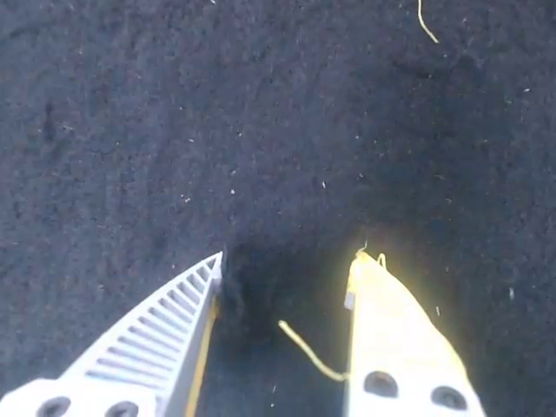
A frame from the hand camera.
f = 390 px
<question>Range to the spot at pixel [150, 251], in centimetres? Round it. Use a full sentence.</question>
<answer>In camera coordinates, the spot at pixel [150, 251] has a depth of 13 centimetres.</answer>
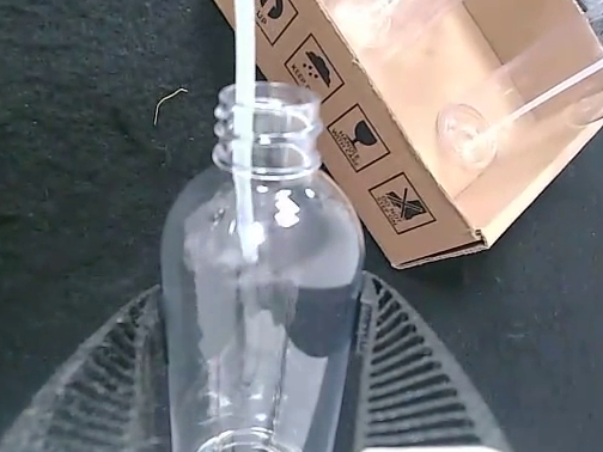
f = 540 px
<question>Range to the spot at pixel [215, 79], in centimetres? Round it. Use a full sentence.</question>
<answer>In camera coordinates, the spot at pixel [215, 79] has a depth of 22 centimetres.</answer>
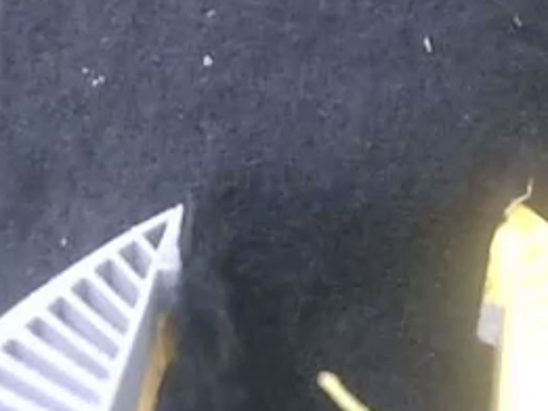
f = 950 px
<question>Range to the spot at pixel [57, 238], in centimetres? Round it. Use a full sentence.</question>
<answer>In camera coordinates, the spot at pixel [57, 238] has a depth of 14 centimetres.</answer>
